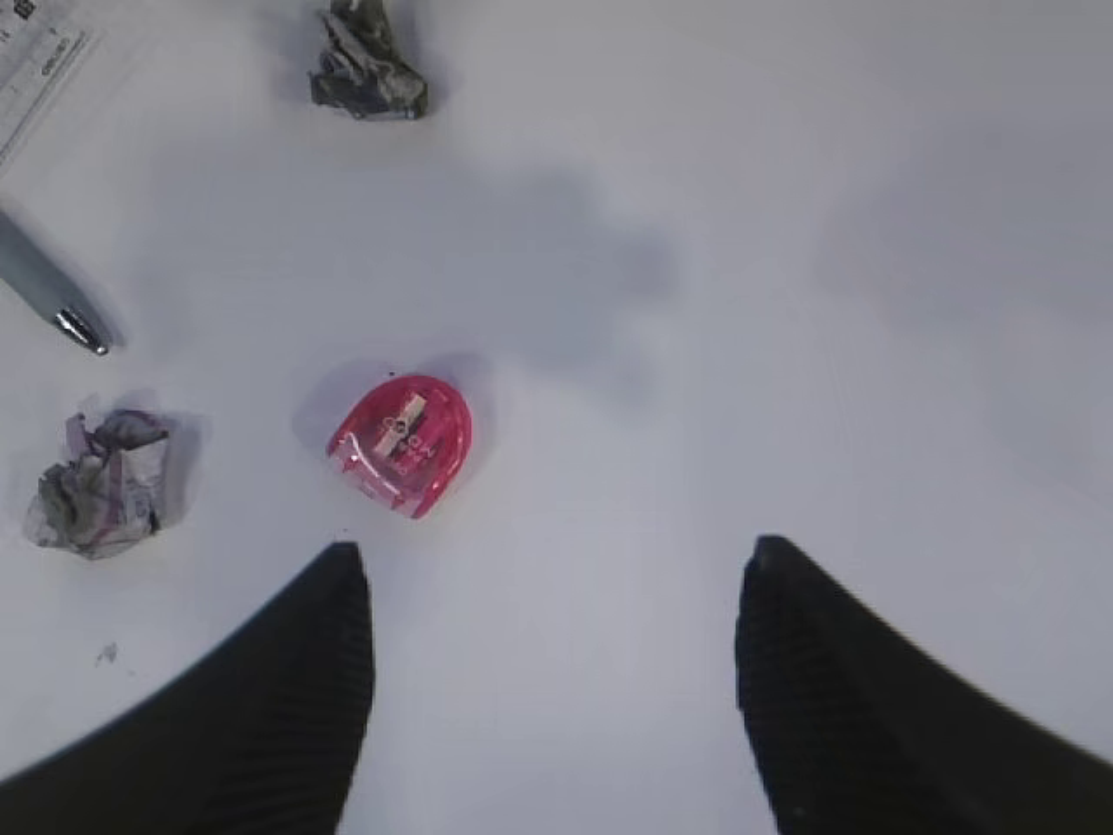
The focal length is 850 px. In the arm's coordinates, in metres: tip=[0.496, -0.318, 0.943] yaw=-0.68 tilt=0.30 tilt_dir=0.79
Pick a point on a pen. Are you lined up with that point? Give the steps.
Pen: at (47, 291)
Where the gripper would land: (527, 404)
Gap right in the image ≈ -0.142 m
Gap up in the image ≈ 0.036 m
Image right, in the arm's axes = (cos(yaw), sin(yaw)) = (cos(-0.68), sin(-0.68)) = (0.778, -0.629)
Image up, in the arm's axes = (-sin(yaw), cos(yaw)) = (0.629, 0.778)
Move = gap right × image right + gap up × image up = -0.142 × (0.778, -0.629) + 0.036 × (0.629, 0.778) = (-0.088, 0.117) m
Goal = tip + move = (0.496, -0.318) + (-0.088, 0.117) = (0.408, -0.201) m
Length of the move = √((-0.088)² + 0.117²) = 0.146 m
Lined up (within 0.02 m)? 0.146 ≥ 0.02, so no
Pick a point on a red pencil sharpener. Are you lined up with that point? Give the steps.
Red pencil sharpener: at (400, 447)
Where the gripper would land: (527, 404)
Gap right in the image ≈ -0.038 m
Gap up in the image ≈ -0.010 m
Image right, in the arm's axes = (cos(yaw), sin(yaw)) = (cos(-0.68), sin(-0.68)) = (0.778, -0.629)
Image up, in the arm's axes = (-sin(yaw), cos(yaw)) = (0.629, 0.778)
Move = gap right × image right + gap up × image up = -0.038 × (0.778, -0.629) + (-0.010) × (0.629, 0.778) = (-0.036, 0.016) m
Goal = tip + move = (0.496, -0.318) + (-0.036, 0.016) = (0.460, -0.302) m
Length of the move = √((-0.036)² + 0.016²) = 0.039 m
Lined up (within 0.02 m)? 0.039 ≥ 0.02, so no
